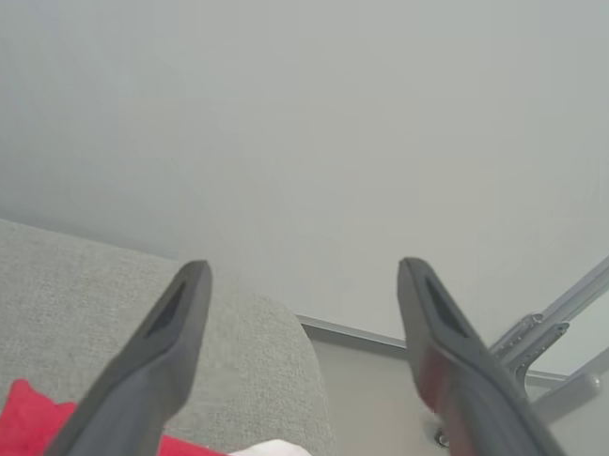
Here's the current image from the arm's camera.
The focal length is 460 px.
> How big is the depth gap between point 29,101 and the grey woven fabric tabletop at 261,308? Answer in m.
0.117 m
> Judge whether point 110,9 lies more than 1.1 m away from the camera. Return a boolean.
false
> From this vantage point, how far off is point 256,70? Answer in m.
0.511 m
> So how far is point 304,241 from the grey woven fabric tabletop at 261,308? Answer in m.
0.266 m
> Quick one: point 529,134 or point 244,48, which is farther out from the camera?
point 529,134
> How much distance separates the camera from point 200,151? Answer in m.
0.564 m
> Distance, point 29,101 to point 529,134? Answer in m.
0.592 m
